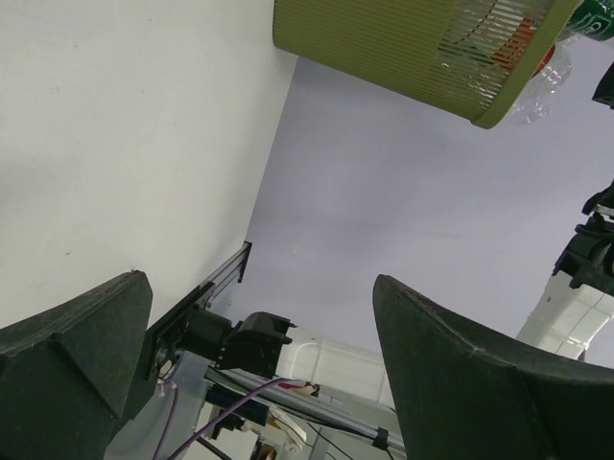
Taking the bin at x=398, y=48 as the reference, point x=577, y=149 is farther away by 26.7 cm.
As far as I can tell, point x=156, y=335 is 48.2 cm from the camera.
Along the camera's viewing axis, point x=566, y=32 is 50.7 cm out.
The estimated depth of point x=232, y=270 from the camera is 79.9 cm.
In this image, point x=542, y=144 is behind point x=49, y=170 by roughly 53.6 cm.
Point x=550, y=88 sits 48.4 cm from the camera.
Point x=156, y=335 and point x=542, y=144 are 70.7 cm apart.
